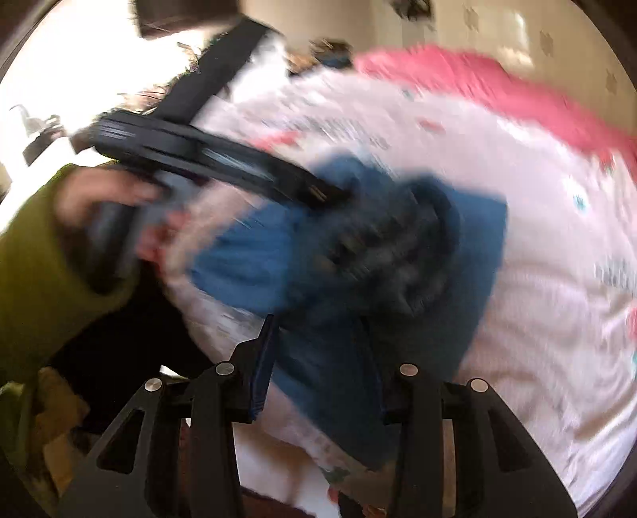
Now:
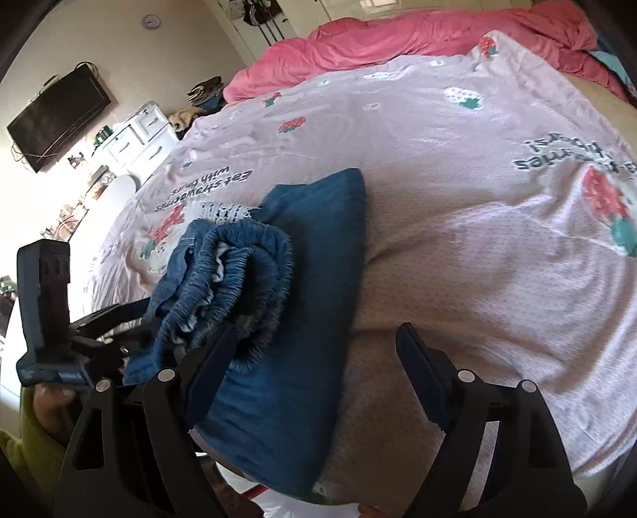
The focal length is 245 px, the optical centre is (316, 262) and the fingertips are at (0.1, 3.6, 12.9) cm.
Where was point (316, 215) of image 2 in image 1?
[468, 221]
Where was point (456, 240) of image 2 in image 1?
[551, 298]
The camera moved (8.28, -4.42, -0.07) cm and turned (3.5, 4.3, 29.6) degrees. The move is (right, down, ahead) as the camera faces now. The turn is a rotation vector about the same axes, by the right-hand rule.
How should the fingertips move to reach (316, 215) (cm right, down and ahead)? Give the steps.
Match in image 1: (468, 221)
Lens distortion: too large to triangulate
Estimated depth: about 18.2 cm
Right of the camera = (x - centre x) * depth / focal length = (316 - 316) * 18.2 / 245 = 0.0 cm
Down from the camera = (y - centre y) * depth / focal length = (215 - 262) * 18.2 / 245 = -3.5 cm
Offset = (right, down, depth) - fingertips = (0.0, -3.5, 18.2) - (0.1, 3.6, 12.9) = (-0.1, -7.1, 5.3) cm
Between the fingers? no
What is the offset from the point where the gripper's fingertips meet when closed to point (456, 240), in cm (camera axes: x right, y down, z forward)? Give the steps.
Match in image 1: (551, 298)
Lens distortion: too large to triangulate
Estimated depth: about 14.4 cm
Right of the camera: about 9.4 cm
Down from the camera: about -1.5 cm
Offset = (right, down, depth) - fingertips = (9.4, -1.5, 14.4) - (0.1, 3.6, 12.9) = (9.3, -5.1, 1.5) cm
Between the fingers? no
